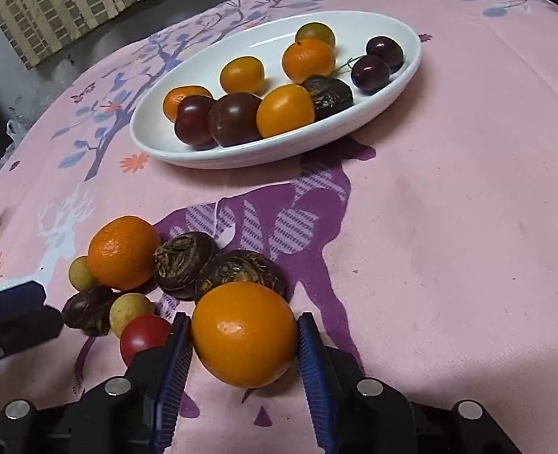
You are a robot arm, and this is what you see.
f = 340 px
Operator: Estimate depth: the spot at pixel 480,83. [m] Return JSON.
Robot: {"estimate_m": 0.209}
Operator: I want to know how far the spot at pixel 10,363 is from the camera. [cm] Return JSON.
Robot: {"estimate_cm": 18.1}
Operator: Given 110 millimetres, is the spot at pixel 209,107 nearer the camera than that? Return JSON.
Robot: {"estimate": false}
